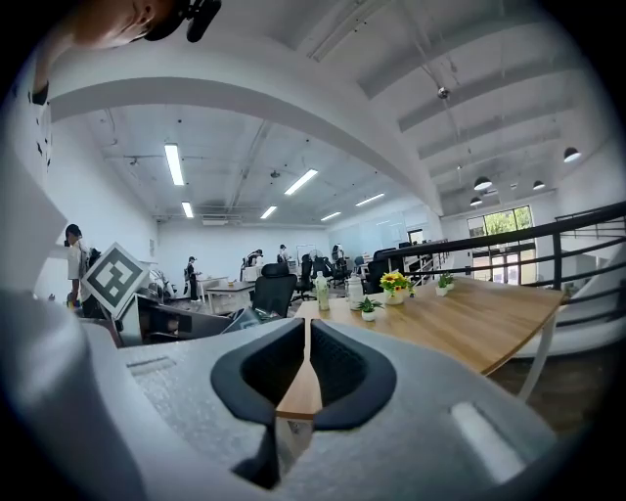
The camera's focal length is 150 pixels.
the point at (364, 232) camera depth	534.6 cm
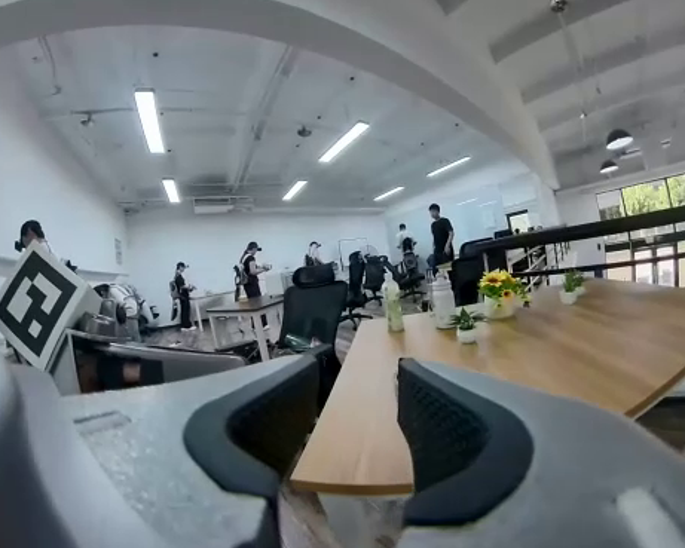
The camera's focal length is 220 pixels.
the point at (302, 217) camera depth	588.3 cm
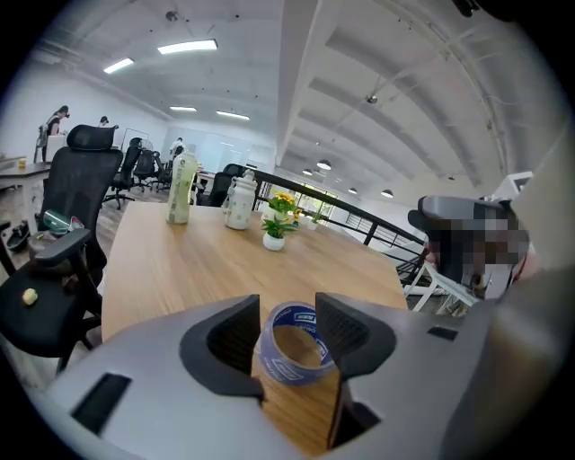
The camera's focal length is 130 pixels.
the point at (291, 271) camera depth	30.8 cm
